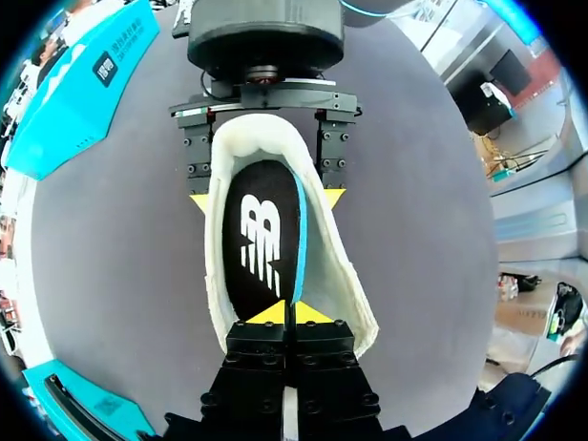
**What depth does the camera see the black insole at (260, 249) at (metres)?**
Roughly 0.115 m.

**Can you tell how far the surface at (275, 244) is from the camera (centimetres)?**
Roughly 11.4 cm.

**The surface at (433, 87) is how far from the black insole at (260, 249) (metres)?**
Roughly 0.443 m.

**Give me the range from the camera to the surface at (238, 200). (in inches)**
Roughly 4.7 in.

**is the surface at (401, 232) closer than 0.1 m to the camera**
No.

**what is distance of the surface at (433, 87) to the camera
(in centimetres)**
Roughly 26.5 cm.

